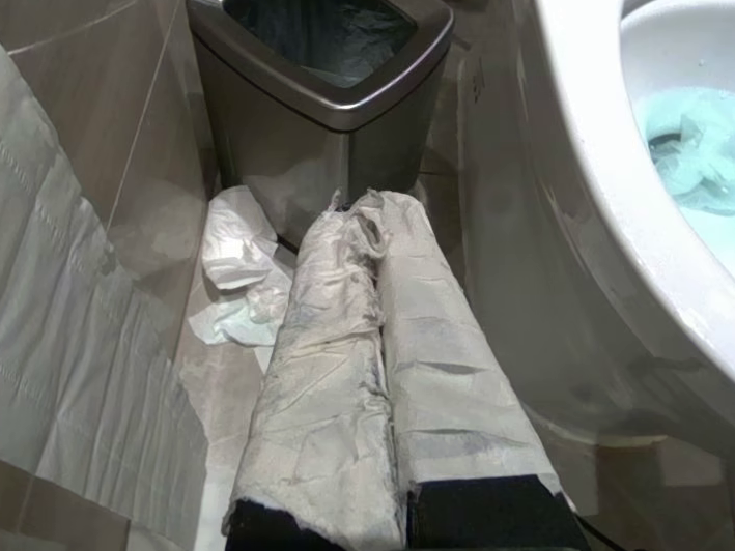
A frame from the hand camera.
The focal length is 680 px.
Quick one: depth of the spot at pixel x=215, y=210 (cm)?
Approximately 83.7 cm.
checking depth order, the spot at pixel x=561, y=363 or the spot at pixel x=151, y=469 nearer the camera?
I'd say the spot at pixel x=151, y=469.
Estimate the camera's range to the spot at pixel x=709, y=134. I need it in cm.
64.3 cm.
Compare the spot at pixel x=714, y=137 with the spot at pixel x=247, y=299: which one is closer to the camera?
The spot at pixel x=714, y=137 is closer to the camera.
How far is the spot at pixel x=151, y=469 away from the spot at pixel x=709, y=134 (cm)?
About 56.2 cm apart.
The spot at pixel x=102, y=308 is how far from the camera (cm)?
Somewhere near 28.4 cm.
